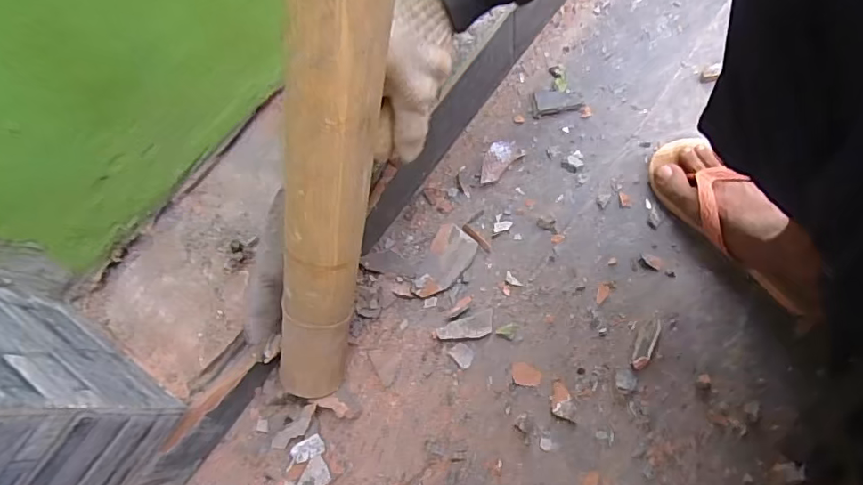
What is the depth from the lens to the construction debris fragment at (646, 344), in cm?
52.3
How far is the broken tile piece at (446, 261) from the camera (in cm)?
55.4
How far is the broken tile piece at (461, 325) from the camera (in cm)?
53.5
